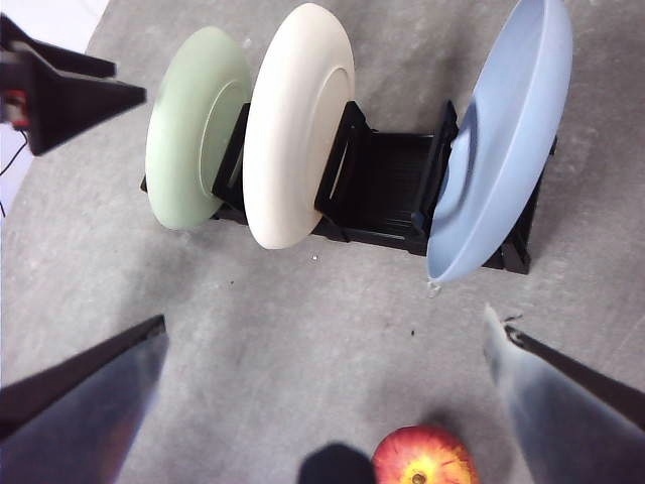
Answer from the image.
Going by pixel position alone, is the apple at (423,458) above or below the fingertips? The apple at (423,458) appears below the fingertips in the image.
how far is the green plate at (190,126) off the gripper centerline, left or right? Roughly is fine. Something like 5 inches to the left.
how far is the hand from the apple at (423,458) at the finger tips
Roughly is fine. Looks like 8 inches.
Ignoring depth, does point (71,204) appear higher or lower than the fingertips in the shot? In the shot, point (71,204) appears higher than the fingertips.
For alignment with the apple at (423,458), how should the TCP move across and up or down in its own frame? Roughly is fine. Move the gripper 2 inches to the right and 7 inches down.
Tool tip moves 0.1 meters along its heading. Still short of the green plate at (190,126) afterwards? Yes.
